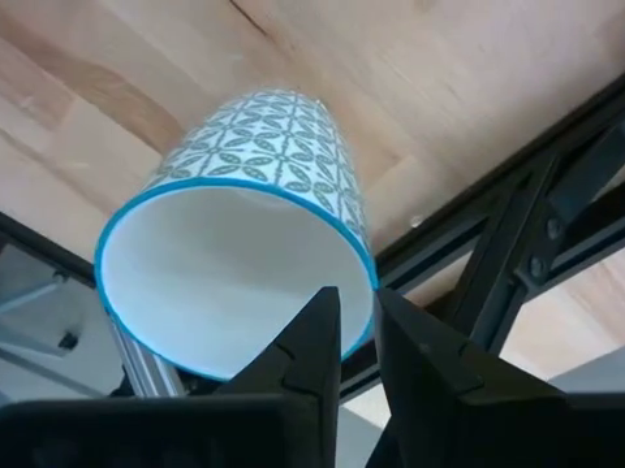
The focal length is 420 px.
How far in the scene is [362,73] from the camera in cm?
19.2

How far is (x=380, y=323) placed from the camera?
0.333 feet

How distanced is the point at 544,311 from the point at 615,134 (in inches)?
5.27

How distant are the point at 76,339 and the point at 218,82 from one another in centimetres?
170.2

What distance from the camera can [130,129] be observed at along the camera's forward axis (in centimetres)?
21.4

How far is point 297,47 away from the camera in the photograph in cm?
18.7

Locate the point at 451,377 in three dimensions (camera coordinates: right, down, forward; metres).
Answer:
(0.021, 0.022, 0.064)

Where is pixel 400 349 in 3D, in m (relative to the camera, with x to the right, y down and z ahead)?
(0.018, 0.023, 0.086)

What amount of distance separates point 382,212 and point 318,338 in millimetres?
168

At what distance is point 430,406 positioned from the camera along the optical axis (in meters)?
0.071

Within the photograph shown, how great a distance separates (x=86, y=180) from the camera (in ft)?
0.763

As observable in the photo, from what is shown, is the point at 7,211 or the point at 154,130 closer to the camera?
the point at 154,130

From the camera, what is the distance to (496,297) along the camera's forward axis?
0.569 ft

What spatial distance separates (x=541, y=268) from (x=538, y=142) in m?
0.067

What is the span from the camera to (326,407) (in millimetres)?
61

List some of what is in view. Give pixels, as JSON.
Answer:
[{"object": "held cup", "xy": [245, 241]}]

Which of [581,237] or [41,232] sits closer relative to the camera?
[581,237]

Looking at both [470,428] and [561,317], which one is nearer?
[470,428]
